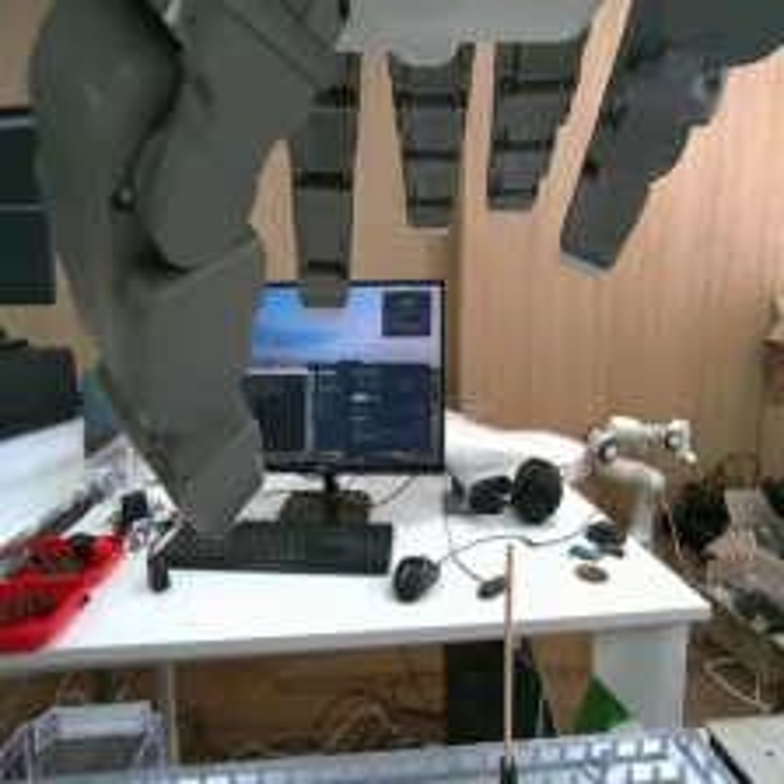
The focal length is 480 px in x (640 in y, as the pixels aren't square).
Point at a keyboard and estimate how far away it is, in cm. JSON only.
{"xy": [253, 544], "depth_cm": 93.6}
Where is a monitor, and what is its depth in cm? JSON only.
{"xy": [26, 250], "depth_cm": 106.3}
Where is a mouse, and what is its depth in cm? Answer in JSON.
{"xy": [414, 575], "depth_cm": 79.7}
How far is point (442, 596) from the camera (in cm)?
80.1
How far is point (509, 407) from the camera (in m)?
2.66
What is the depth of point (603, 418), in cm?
277.5
